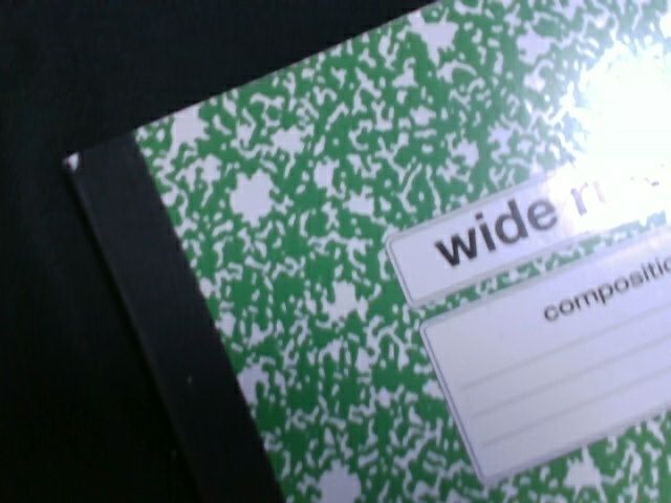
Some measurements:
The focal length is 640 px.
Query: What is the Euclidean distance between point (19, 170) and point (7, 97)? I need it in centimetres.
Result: 1.8
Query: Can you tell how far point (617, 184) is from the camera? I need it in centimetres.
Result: 15.5
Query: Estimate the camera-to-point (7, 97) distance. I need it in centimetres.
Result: 16.0
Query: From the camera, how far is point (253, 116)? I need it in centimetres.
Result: 15.5
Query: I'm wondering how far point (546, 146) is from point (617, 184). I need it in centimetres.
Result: 1.9
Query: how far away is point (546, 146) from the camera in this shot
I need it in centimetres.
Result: 15.6
